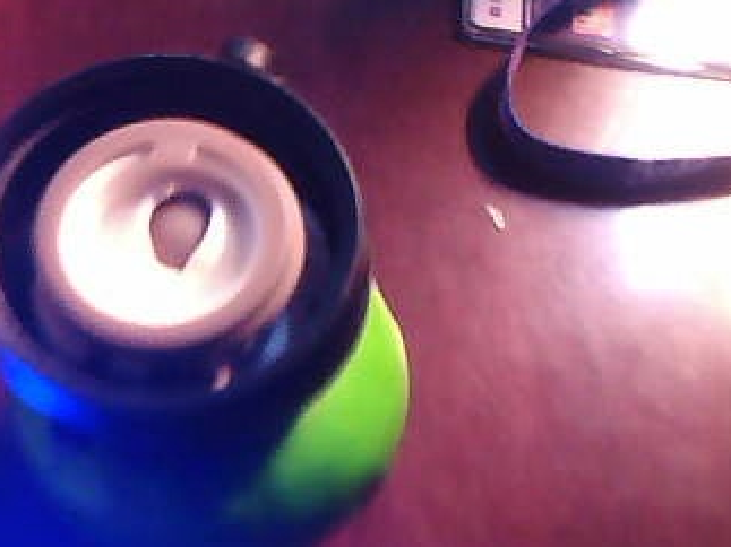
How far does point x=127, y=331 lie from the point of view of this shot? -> roughly 6.3 in
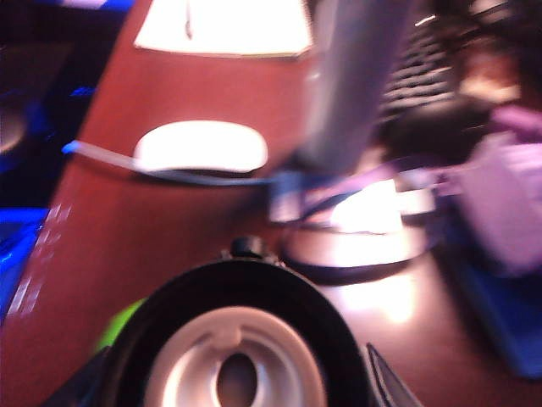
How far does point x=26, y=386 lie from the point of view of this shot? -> roughly 8.8 in
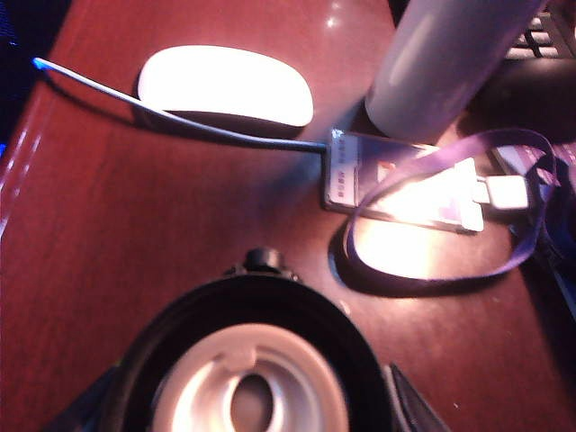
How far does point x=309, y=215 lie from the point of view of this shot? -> roughly 9.7 in
